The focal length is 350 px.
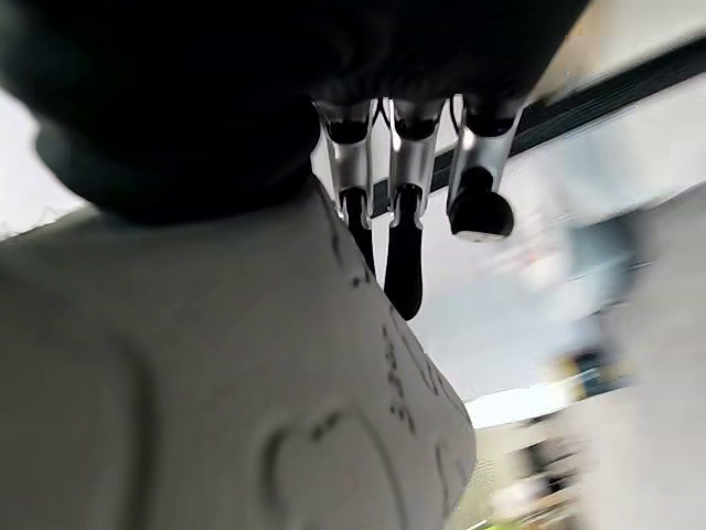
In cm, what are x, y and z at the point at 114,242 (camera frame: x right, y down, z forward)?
(-3.2, -0.6, 5.0)

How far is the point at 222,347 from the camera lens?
2.16 inches

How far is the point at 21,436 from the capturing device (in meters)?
0.04

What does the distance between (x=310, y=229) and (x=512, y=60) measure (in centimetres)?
5.5

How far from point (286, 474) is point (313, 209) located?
5.1cm

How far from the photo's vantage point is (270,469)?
61mm

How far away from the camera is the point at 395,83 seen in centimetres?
7.2

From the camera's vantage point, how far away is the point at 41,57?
3.9 centimetres

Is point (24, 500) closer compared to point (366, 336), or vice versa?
point (24, 500)

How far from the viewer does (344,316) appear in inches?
2.92

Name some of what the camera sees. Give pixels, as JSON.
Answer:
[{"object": "sole", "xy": [221, 420]}]

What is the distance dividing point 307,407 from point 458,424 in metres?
0.08

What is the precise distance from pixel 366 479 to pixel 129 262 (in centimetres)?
6.8

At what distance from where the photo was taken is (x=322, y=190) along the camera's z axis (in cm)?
7.6

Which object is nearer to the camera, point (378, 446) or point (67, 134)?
point (67, 134)

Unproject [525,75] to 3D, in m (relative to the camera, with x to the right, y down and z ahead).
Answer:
(0.043, -0.048, 0.079)

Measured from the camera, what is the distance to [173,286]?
52 mm

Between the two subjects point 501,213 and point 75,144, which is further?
point 501,213
